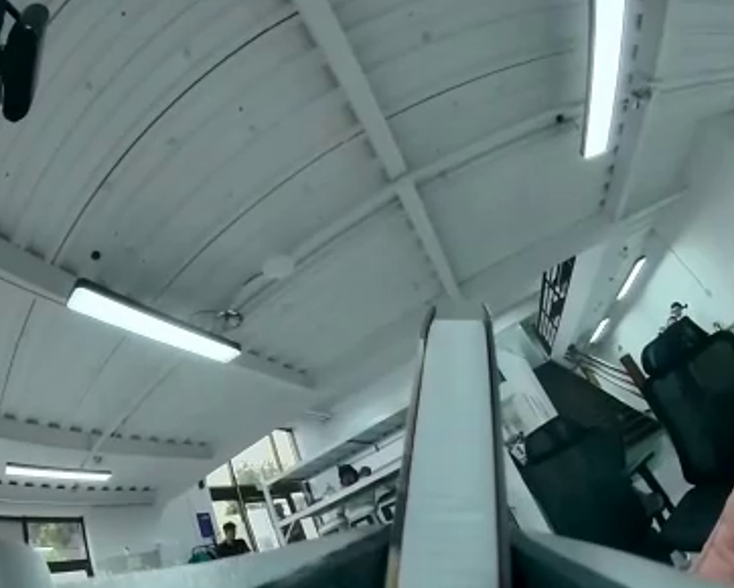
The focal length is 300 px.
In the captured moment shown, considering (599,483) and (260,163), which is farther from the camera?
(260,163)

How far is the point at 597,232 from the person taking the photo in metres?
3.036

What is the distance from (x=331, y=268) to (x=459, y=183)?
1262mm

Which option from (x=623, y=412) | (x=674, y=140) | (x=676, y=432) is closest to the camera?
(x=676, y=432)

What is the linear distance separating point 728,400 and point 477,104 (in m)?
2.258

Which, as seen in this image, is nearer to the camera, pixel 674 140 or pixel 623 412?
pixel 674 140

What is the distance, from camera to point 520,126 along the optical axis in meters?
2.066

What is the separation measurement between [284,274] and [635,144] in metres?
3.225

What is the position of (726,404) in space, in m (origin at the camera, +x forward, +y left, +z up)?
(0.659, -1.486, -0.359)

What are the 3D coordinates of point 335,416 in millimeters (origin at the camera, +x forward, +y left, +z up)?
(5023, 603, -2051)

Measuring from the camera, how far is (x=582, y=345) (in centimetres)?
516.6

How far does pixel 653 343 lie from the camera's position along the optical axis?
1111 mm

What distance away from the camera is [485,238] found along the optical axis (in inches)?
118.52

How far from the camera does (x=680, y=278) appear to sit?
317.0 centimetres

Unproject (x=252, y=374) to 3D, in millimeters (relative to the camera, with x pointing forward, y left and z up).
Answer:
(3115, 1201, -770)

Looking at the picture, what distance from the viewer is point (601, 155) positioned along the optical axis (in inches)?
97.10

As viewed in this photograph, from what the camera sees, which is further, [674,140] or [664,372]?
[674,140]

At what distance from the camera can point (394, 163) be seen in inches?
78.71

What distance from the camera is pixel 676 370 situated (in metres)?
0.958

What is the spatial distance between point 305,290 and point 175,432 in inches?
106.82

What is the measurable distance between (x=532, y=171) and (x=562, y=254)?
3.953 feet

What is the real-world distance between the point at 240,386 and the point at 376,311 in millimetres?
1765

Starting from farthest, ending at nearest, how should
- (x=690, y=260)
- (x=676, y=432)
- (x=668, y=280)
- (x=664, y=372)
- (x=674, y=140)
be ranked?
(x=668, y=280)
(x=690, y=260)
(x=674, y=140)
(x=664, y=372)
(x=676, y=432)
